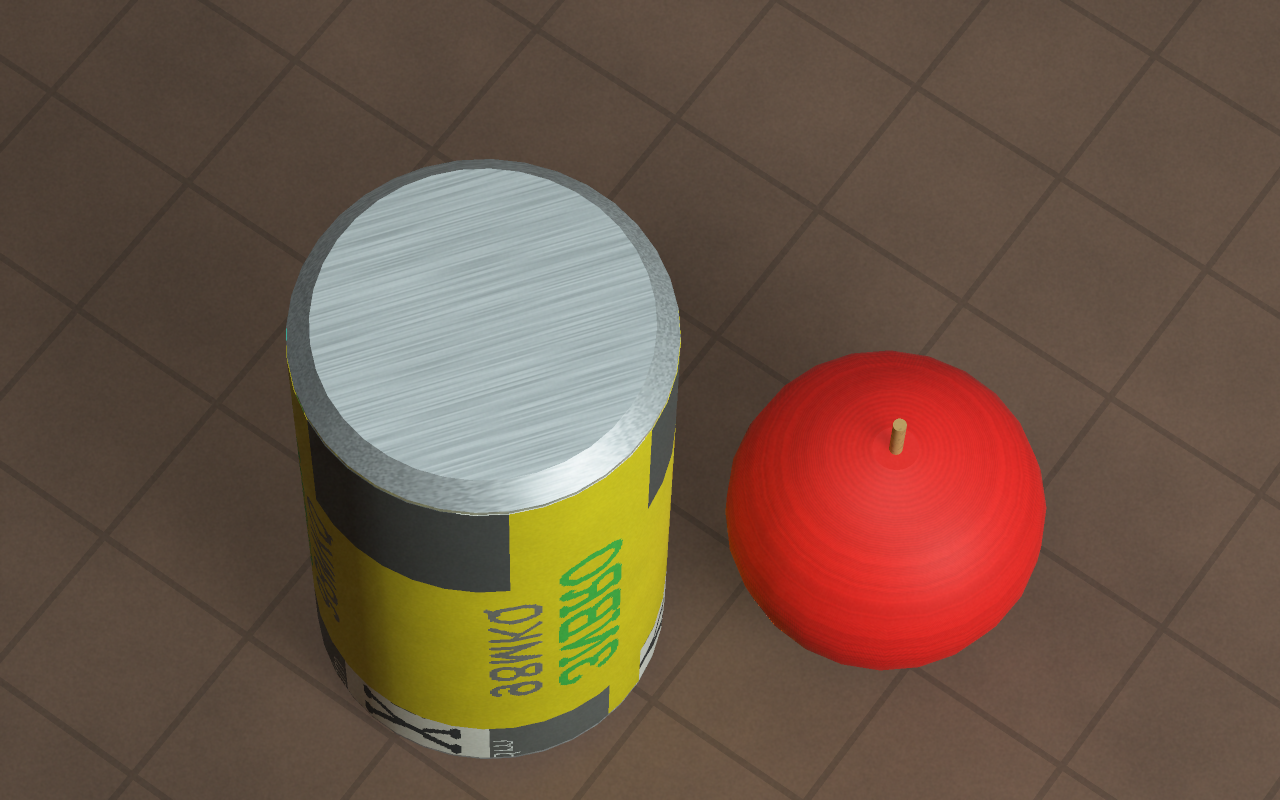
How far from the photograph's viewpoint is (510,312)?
73.6 centimetres

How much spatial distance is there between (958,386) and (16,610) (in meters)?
0.185

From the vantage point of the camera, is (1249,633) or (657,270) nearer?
(657,270)

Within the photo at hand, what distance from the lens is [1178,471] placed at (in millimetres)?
860

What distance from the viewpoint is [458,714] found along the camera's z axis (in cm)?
80.8

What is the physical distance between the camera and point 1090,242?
0.882 m

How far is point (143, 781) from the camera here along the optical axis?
82.9cm

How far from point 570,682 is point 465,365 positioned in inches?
3.64

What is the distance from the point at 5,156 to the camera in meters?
0.885

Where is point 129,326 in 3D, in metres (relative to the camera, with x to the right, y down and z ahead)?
(-0.100, -0.014, 0.869)

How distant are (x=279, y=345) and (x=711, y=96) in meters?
0.103

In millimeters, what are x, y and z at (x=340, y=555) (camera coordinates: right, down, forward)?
(-52, 27, 770)

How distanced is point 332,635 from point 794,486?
0.297 feet

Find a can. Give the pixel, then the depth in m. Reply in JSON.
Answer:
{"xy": [486, 452], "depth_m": 0.725}

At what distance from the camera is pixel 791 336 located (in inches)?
34.30

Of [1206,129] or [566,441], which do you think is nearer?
[566,441]

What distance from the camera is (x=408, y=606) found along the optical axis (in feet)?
2.519
